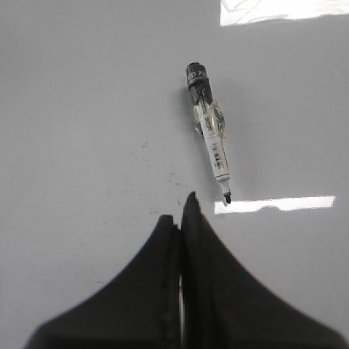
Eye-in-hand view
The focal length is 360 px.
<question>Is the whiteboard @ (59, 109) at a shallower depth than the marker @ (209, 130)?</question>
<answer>no</answer>
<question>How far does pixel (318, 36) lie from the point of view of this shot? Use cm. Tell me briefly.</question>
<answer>Maybe 36.2 centimeters.</answer>
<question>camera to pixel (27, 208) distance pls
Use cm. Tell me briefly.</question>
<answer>Approximately 34.8 centimeters.</answer>
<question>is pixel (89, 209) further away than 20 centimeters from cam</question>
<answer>yes</answer>
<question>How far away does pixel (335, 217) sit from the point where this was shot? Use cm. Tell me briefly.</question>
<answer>The camera is 33.3 centimeters from pixel (335, 217).</answer>
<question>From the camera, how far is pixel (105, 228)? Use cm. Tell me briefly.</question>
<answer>About 34.2 centimeters.</answer>
